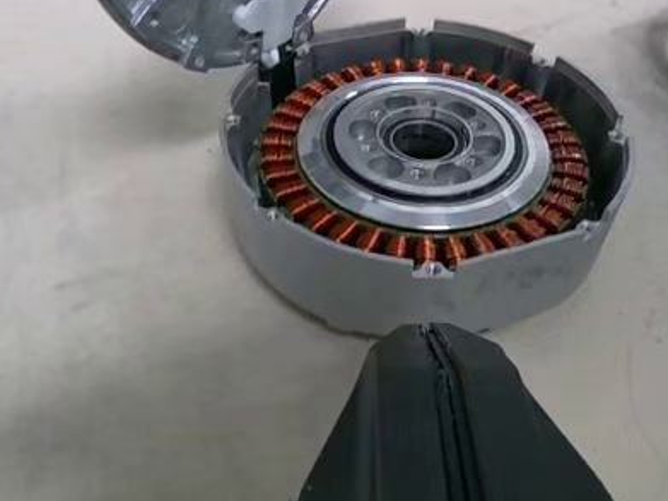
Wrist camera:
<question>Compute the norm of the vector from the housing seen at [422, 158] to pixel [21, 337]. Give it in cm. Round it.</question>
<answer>I'd say 10 cm.</answer>
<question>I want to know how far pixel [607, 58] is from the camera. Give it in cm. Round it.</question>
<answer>Pixel [607, 58] sits about 23 cm away.</answer>
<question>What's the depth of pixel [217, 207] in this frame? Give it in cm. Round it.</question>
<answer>18 cm from the camera.</answer>
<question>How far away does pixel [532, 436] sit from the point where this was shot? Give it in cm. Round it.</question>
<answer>Roughly 7 cm from the viewpoint.</answer>
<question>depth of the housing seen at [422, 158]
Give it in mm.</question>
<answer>164 mm, roughly.</answer>
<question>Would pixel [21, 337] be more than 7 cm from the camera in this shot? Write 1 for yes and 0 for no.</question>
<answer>1</answer>
